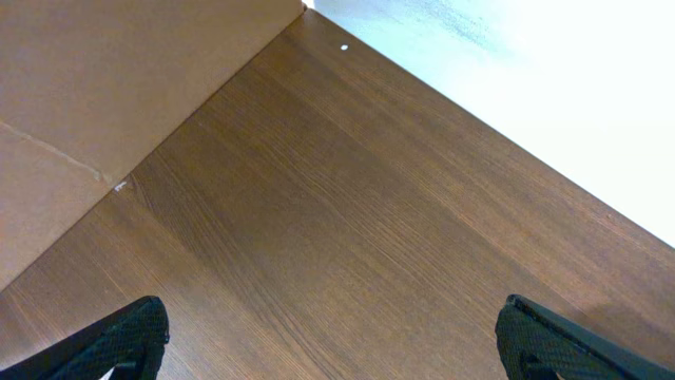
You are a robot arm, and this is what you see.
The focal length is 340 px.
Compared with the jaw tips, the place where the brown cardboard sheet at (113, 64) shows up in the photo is higher.
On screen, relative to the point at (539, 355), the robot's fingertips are higher.
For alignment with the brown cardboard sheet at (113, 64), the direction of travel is left.
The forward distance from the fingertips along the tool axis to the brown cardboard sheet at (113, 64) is 0.345 m.
